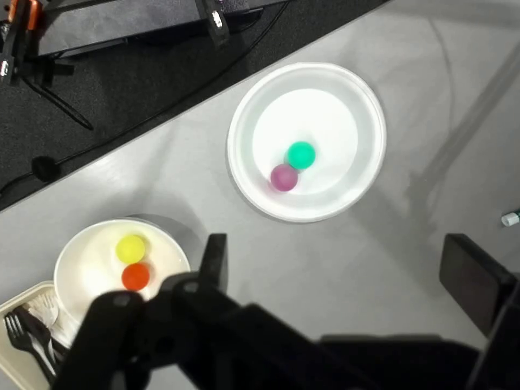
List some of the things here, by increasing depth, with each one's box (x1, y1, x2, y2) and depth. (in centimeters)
- green ball: [287, 141, 316, 170], 54.0 cm
- purple ball: [270, 164, 298, 192], 54.1 cm
- yellow ball: [115, 235, 146, 264], 55.0 cm
- white bowl: [227, 63, 386, 223], 56.0 cm
- orange ball: [121, 263, 150, 291], 56.2 cm
- white bowl: [54, 218, 190, 324], 56.7 cm
- black plastic fork: [4, 312, 55, 385], 59.4 cm

